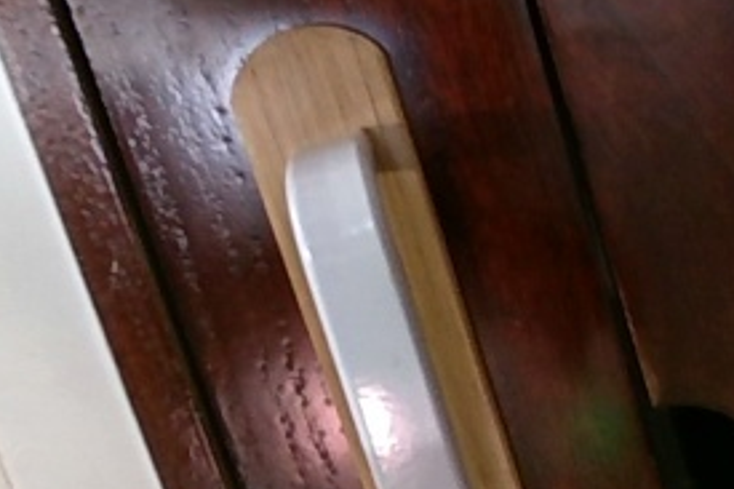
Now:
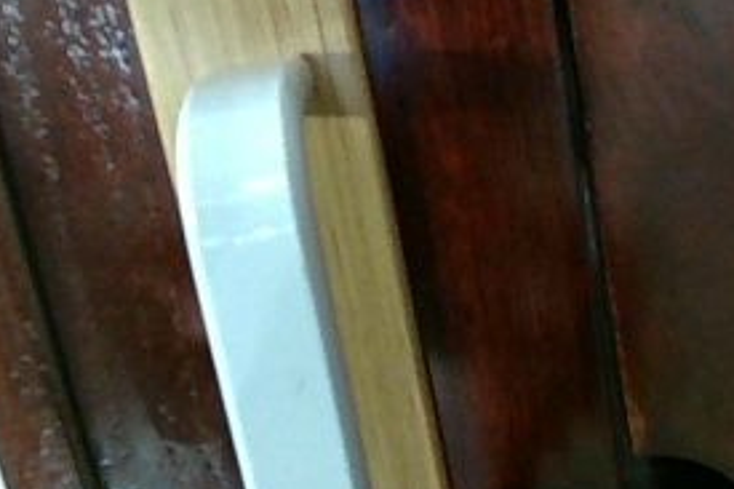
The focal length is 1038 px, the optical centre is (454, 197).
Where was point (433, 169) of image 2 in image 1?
[470, 202]
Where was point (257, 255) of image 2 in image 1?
[355, 270]
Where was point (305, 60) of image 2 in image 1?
[365, 132]
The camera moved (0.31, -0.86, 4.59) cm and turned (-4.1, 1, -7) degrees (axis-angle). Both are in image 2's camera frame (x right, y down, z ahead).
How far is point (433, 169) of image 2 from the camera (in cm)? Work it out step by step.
In image 1: (470, 202)
Lens distortion: small
Corrected for the turn = (470, 202) rotated by (4.1, -1, 7) degrees = (456, 129)
Shift in y = 129 − 169 = -40 px
Pixels from centre = 129 − 197 = -68 px
Depth = (focal length × move down − pixels from centre × move ahead) / shift = (1038 × (-0.86) − (-68) × 4.59) / (-40) = (-892.68 − (-312.12)) / (-40) = -580.56 / (-40) = 14.5 cm
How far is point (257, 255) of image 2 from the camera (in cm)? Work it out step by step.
In image 1: (355, 270)
Lens distortion: small
Corrected for the turn = (355, 270) rotated by (4.1, -1, 7) degrees = (333, 182)
Shift in x = 333 − 257 = 76 px
Pixels from centre = 333 − 454 = -121 px
Depth = (focal length × move right − pixels from centre × move ahead) / shift = (1038 × 0.31 − (-121) × 4.59) / 76 = (321.78 − (-555.39)) / 76 = 877.17 / 76 = 11.5 cm
